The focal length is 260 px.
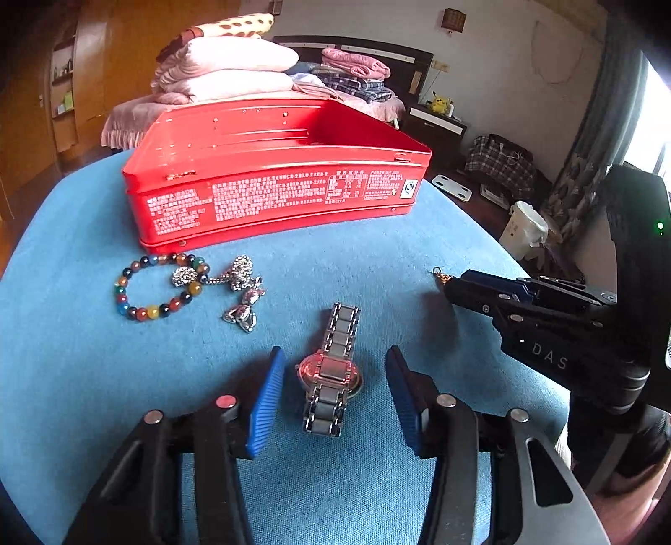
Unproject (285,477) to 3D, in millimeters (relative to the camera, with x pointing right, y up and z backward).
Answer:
(-22, -84, -88)

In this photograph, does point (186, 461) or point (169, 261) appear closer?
point (186, 461)

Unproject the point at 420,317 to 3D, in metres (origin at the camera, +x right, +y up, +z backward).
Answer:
(0.055, -0.020, -0.161)

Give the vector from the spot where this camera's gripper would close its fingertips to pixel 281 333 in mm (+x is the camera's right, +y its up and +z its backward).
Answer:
(-29, 9, -6)

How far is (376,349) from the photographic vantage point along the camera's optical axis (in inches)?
5.52

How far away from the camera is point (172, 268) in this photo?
15.1 centimetres

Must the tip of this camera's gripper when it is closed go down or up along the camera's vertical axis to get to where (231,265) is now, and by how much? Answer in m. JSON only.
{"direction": "up", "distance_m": 0.048}

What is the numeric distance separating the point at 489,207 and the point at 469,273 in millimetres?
1860

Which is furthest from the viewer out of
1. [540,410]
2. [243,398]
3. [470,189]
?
[470,189]

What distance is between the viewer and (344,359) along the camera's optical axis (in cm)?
11.6

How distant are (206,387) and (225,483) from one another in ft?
0.252

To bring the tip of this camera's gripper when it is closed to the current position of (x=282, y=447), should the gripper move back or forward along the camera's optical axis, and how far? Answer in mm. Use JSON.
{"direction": "back", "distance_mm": 33}

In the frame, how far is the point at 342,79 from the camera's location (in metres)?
1.344

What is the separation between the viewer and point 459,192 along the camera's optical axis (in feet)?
5.288

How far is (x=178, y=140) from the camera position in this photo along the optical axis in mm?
262

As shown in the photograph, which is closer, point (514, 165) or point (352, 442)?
point (352, 442)

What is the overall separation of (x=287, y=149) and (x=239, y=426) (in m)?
0.150

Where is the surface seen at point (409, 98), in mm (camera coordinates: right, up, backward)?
(687, 1744, -1860)

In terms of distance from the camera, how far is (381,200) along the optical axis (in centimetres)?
21.6

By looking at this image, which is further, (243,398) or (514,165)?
(514,165)

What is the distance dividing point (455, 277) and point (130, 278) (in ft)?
0.749

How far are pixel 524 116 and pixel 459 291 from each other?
8.210 ft

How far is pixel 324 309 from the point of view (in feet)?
0.500

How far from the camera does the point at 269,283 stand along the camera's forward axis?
0.519ft

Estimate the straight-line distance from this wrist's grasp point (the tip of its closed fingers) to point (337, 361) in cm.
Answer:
1.6

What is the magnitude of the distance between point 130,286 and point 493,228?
1.755m

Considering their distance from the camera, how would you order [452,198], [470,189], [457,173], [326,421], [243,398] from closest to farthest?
1. [243,398]
2. [326,421]
3. [452,198]
4. [470,189]
5. [457,173]
